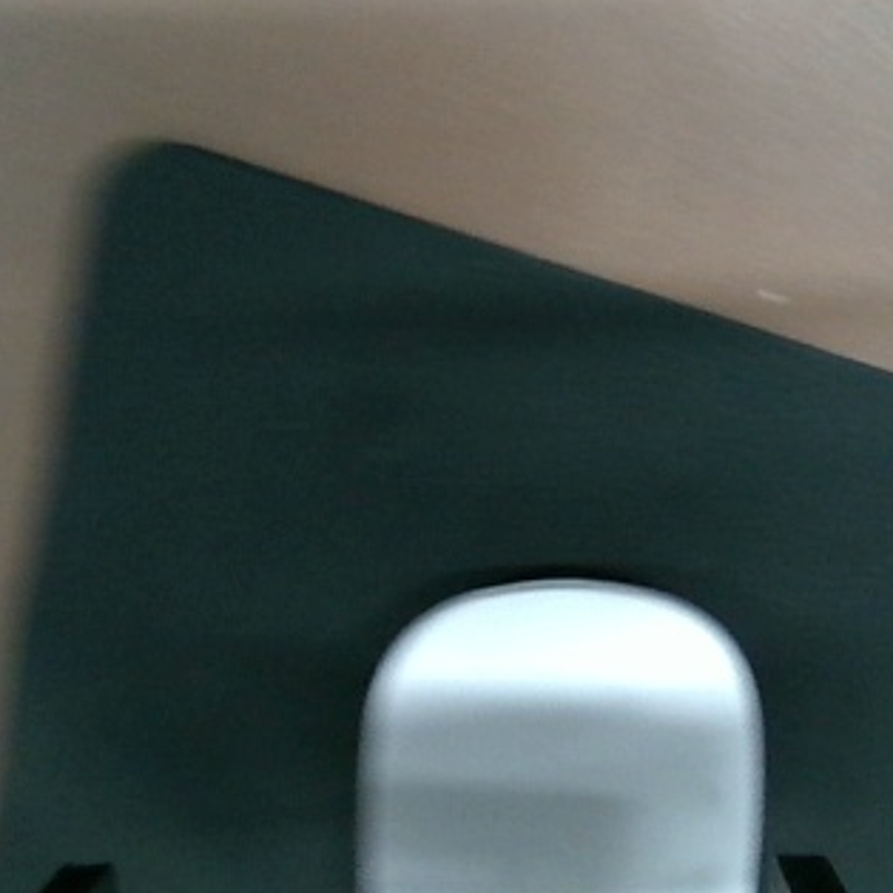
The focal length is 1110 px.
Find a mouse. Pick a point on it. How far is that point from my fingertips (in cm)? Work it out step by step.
Where the fingertips would meet: pixel (451, 881), depth ≈ 16.4 cm
Mouse: pixel (561, 837), depth ≈ 16.5 cm
Ahead = object depth − fingertip depth = 16.5 − 16.4 = 0.1 cm
Right of the fingertips ≈ 1.6 cm
Down from the fingertips ≈ -0.6 cm
Straight-line distance = √(ahead² + right² + down²) = √(0.1² + 1.6² + (-0.6)²) = 1.7 cm
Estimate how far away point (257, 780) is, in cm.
18.8
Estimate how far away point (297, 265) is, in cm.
15.4
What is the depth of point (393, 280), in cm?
15.6
